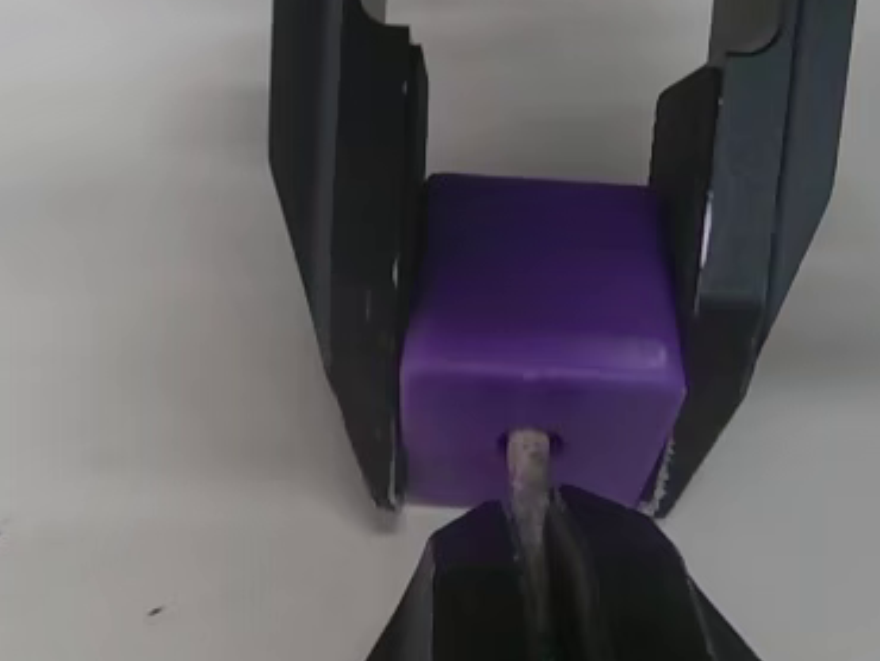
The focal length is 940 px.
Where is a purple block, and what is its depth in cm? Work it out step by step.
Pixel: (545, 329)
Endpoints: (405, 341), (676, 341)
Size in the image = 676 - 405 = 271 px
Physical size ≈ 2.7 cm
Distance = focal length × physical size / size in the image = 940 × 2.7 / 271 = 9.4 cm
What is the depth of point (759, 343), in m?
0.094
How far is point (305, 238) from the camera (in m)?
0.092
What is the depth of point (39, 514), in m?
0.109
